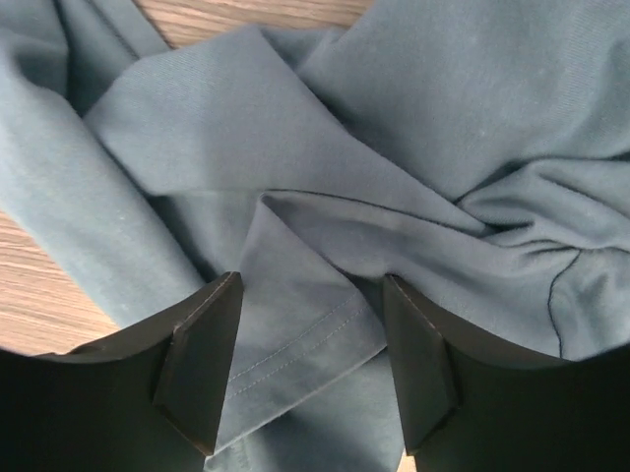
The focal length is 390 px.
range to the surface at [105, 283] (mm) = 158
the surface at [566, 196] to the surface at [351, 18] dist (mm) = 97
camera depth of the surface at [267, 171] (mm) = 138
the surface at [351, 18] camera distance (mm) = 139
